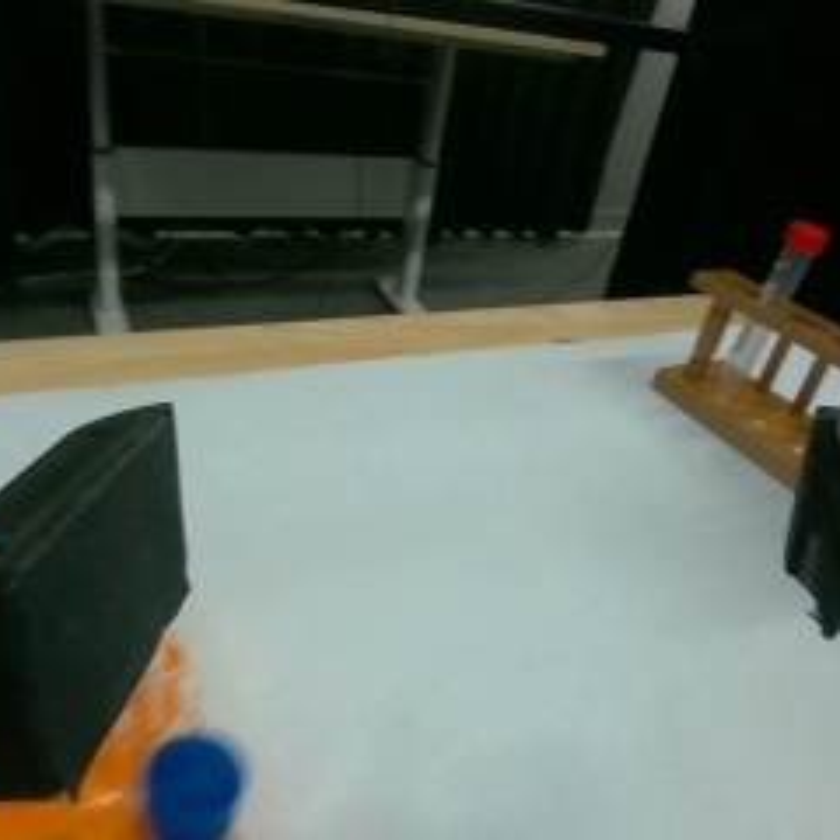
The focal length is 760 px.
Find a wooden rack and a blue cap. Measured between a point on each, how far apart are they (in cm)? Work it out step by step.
Wooden rack: at (754, 414), depth ≈ 48.2 cm
Blue cap: at (190, 764), depth ≈ 19.2 cm
Gap across the image ≈ 28.7 cm
Depth gap = 48.2 - 19.2 = 29.0 cm
Straight-line distance = √(gap across the image² + depth gap²) = √(28.7² + 29.0²) = 40.8 cm
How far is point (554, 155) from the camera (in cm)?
256.0
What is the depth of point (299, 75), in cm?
191.7
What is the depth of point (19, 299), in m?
1.77
